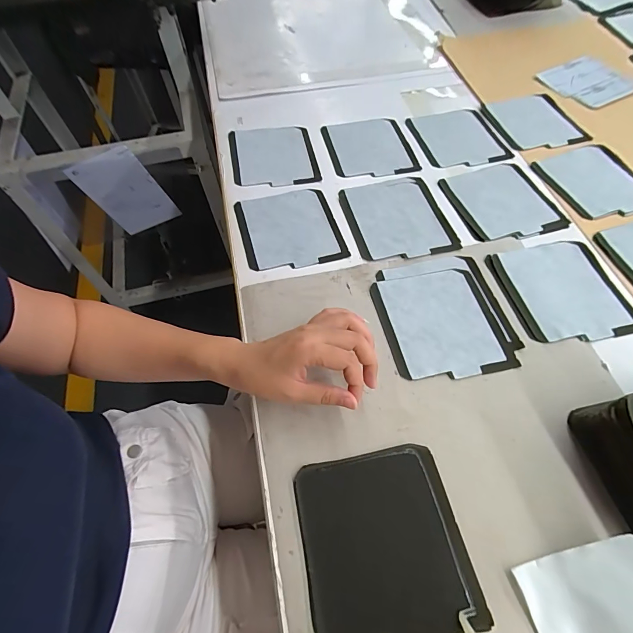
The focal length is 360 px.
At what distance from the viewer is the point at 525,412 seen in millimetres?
365

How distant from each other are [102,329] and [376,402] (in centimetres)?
29.8

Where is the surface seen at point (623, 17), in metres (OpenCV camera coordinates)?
(0.619, -0.602, 0.723)

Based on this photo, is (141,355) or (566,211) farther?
(566,211)

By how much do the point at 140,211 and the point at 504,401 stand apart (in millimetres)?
828

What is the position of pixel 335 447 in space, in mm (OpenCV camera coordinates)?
(18, 125, 344)

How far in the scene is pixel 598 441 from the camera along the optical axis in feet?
1.05

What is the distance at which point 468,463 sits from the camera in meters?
0.34

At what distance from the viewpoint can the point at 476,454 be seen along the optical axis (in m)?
0.34

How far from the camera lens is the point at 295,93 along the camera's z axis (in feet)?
2.05

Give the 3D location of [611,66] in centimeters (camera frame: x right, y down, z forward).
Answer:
(52.4, -44.6, 63.9)

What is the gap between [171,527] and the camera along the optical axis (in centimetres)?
38.1

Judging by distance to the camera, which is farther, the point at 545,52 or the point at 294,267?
the point at 545,52

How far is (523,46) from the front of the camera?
66.0 centimetres

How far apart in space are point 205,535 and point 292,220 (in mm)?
408

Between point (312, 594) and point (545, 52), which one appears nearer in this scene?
point (312, 594)

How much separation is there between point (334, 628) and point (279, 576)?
0.06 m

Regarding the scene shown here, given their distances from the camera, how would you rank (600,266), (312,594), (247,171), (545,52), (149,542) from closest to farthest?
(312,594)
(149,542)
(600,266)
(247,171)
(545,52)

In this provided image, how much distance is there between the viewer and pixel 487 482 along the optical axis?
33.2 cm

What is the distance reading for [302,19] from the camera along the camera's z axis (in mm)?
843

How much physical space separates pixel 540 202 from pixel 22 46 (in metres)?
1.09

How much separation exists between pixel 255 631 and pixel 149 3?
36.06 inches

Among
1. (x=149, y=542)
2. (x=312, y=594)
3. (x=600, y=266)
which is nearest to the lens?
(x=312, y=594)
